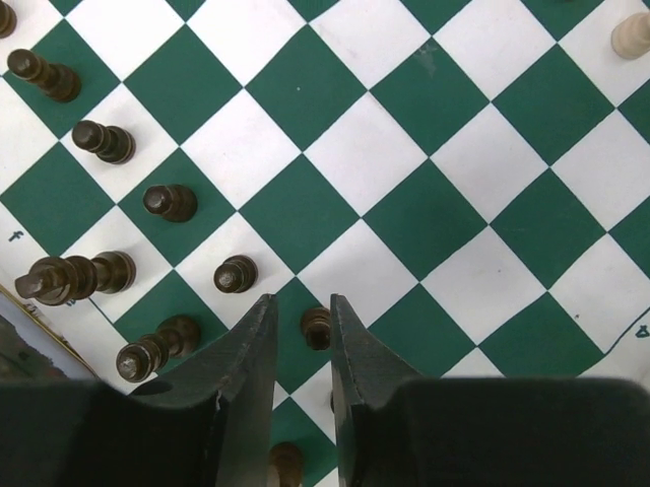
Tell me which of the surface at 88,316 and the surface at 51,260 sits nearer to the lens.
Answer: surface at 51,260
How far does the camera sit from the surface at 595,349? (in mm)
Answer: 185
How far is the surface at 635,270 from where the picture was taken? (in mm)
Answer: 185
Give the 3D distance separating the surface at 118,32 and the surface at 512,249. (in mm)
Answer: 191
